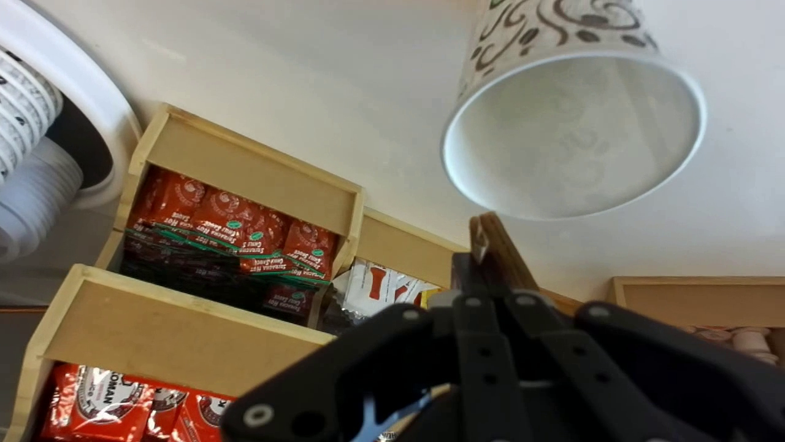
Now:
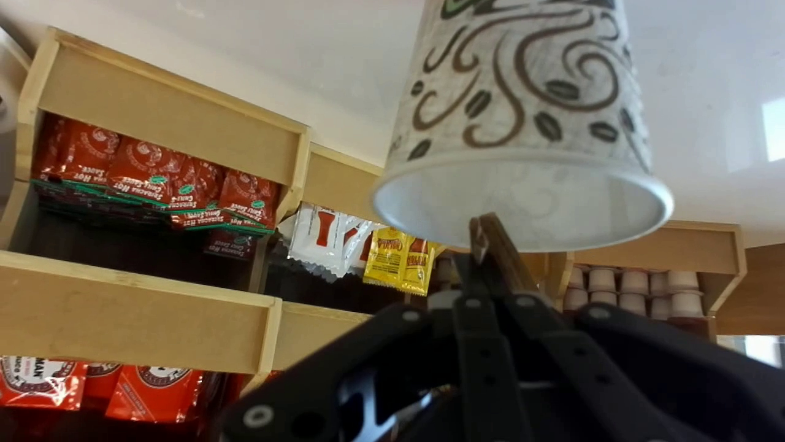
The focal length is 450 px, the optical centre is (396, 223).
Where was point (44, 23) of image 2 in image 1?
[159, 100]
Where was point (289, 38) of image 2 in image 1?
[355, 97]
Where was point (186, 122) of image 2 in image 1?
[261, 178]
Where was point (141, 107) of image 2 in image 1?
[226, 165]
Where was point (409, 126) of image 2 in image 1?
[473, 73]
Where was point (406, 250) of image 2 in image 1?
hidden
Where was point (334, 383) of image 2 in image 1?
on the gripper
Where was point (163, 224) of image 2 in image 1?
[228, 280]
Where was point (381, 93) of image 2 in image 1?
[429, 146]
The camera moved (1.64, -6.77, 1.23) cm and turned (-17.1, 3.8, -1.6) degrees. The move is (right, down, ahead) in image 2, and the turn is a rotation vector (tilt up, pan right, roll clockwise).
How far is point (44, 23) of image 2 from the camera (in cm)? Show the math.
Same point in image 1: (159, 100)
Lens distortion: small
Without the rotation = (159, 100) rotated by (17.1, -3.8, 1.6) degrees = (86, -81)
Shift in y = -81 - 23 = -104 px
Pixels from centre = -81 - 223 = -304 px
Depth = (focal length * move down - pixels from centre * move ahead) / shift = (450 * (-6.77) - (-304) * 1.23) / (-104) = (-3046.5 - (-373.92)) / (-104) = -2672.58 / (-104) = 25.7 cm
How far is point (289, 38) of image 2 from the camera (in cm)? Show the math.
Same point in image 1: (355, 97)
Lens distortion: small
Without the rotation = (355, 97) rotated by (17.1, -3.8, 1.6) degrees = (322, -70)
Shift in y = -70 - 38 = -108 px
Pixels from centre = -70 - 223 = -293 px
Depth = (focal length * move down - pixels from centre * move ahead) / shift = (450 * (-6.77) - (-293) * 1.23) / (-108) = (-3046.5 - (-360.39)) / (-108) = -2686.11 / (-108) = 24.9 cm
